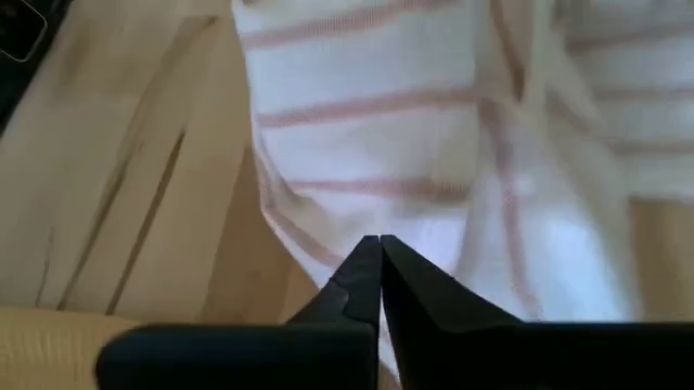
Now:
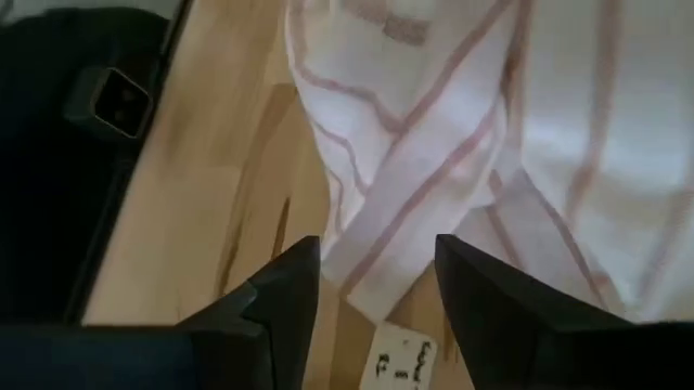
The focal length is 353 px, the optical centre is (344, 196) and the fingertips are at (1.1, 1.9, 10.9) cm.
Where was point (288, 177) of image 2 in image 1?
[189, 108]
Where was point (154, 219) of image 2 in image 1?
[37, 146]
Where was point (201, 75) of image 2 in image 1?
[108, 1]
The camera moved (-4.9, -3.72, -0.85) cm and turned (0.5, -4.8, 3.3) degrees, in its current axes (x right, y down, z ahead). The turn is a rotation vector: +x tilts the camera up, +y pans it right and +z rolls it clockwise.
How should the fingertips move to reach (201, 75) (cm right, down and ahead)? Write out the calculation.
Same point in image 1: (108, 1)
Lens distortion: small
With the camera's turn undone = (108, 1) rotated by (-0.5, 4.8, -3.3) degrees = (140, 27)
Disparity in x = 140 - 201 = -61 px
Pixels from centre = 140 - 344 = -204 px
Depth = (focal length × move right - pixels from centre × move ahead) / disparity = (353 × (-4.9) - (-204) × (-0.85)) / (-61) = (-1729.7 - 173.4) / (-61) = -1903.1 / (-61) = 31.2 cm
Right of the camera ≈ -12.7 cm
Down from the camera ≈ -10.8 cm
From the fingertips = (right, down, depth) - fingertips = (-12.7, -10.8, 31.2) - (1.1, 1.9, 10.9) = (-13.8, -12.7, 20.3) cm
Between the fingers? no
